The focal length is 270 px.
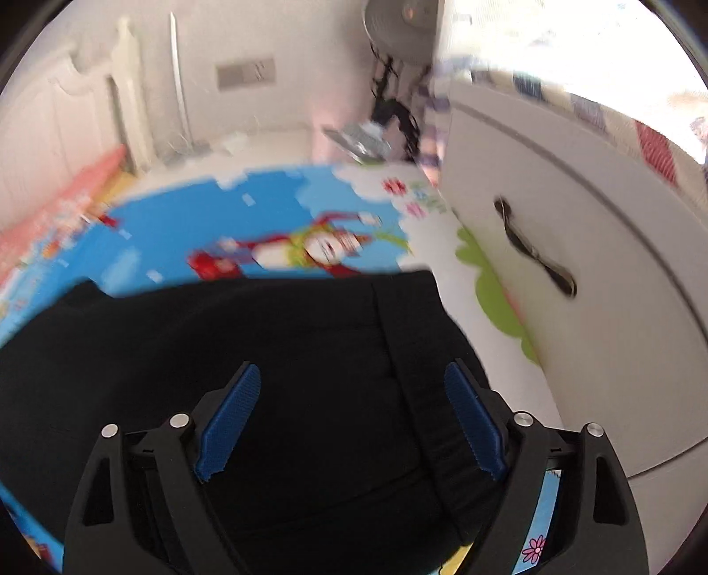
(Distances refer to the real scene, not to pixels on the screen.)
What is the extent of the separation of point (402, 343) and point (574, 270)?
0.467 ft

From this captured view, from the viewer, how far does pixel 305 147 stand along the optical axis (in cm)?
57.6

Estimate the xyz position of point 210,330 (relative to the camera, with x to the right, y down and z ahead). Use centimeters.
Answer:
(-9.4, 2.3, 15.8)

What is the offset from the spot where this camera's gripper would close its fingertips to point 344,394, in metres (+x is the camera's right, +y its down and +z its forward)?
(-0.007, 0.020, 0.019)

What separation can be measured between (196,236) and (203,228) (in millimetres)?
15

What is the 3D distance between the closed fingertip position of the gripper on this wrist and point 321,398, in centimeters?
3.4

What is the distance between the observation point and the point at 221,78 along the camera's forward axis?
544 mm

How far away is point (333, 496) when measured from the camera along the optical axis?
0.367 feet

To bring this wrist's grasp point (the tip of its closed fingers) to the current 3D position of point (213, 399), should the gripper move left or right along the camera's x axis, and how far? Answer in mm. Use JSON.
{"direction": "left", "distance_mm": 50}

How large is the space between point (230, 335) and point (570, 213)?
25.5 cm

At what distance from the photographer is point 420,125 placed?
50.6 centimetres

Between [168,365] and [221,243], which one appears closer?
[168,365]

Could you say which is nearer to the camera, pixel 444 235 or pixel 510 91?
pixel 510 91

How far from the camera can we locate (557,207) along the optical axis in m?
0.16

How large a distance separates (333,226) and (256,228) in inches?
3.54

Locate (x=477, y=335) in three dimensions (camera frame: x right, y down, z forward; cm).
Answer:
(10.0, 3.4, 21.0)

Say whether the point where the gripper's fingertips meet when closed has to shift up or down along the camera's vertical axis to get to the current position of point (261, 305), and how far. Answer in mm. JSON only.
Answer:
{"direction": "up", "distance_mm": 29}

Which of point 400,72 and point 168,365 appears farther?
point 400,72

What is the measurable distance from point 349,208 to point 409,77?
0.49 m

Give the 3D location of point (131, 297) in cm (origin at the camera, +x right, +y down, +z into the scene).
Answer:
(-19.8, 0.2, 18.2)

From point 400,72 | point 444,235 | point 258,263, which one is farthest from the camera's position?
point 400,72

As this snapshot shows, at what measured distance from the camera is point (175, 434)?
5.8cm

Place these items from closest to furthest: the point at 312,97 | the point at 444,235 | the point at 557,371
the point at 557,371 < the point at 444,235 < the point at 312,97

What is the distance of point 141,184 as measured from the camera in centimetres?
51.2

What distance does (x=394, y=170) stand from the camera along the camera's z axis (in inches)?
16.06

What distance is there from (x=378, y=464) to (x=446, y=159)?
0.38 m

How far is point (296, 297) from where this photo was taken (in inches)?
7.11
